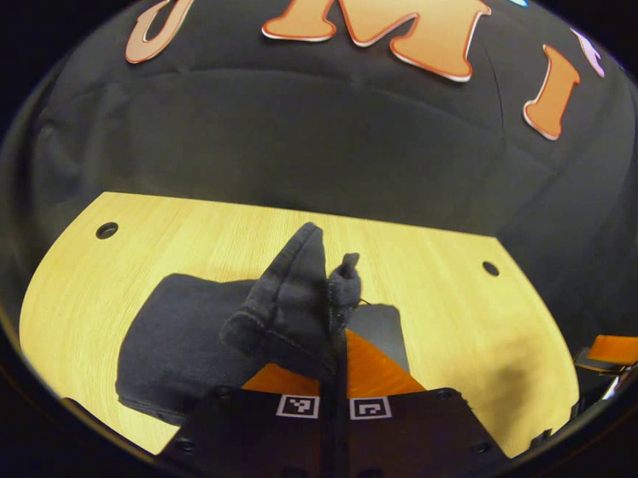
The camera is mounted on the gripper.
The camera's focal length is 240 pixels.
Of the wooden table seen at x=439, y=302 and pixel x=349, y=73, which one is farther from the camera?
The wooden table seen at x=439, y=302

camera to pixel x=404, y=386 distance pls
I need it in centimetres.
7.6 cm

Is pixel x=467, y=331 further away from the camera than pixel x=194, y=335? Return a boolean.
True

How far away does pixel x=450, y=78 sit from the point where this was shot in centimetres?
25.7 cm

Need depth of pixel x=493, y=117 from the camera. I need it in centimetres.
28.8 cm

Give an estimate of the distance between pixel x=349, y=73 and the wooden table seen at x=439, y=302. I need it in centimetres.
46.0 cm

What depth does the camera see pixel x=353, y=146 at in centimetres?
39.8 cm

